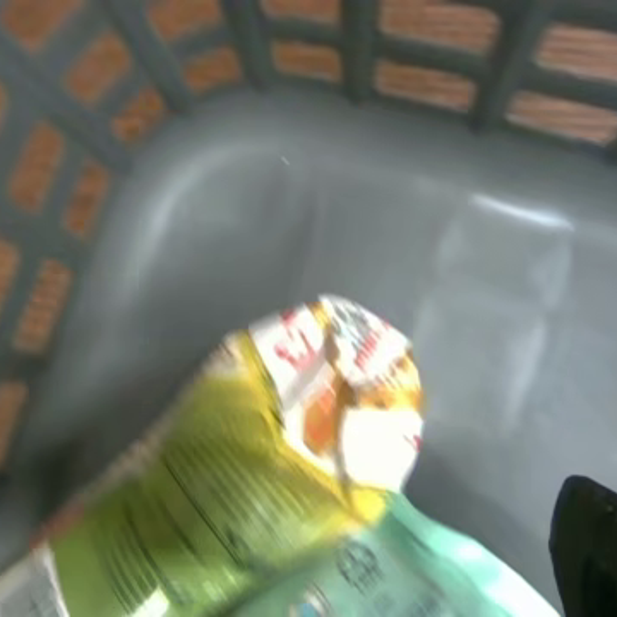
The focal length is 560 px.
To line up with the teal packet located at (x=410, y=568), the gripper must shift right.
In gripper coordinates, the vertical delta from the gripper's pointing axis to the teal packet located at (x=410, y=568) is 5 centimetres down.
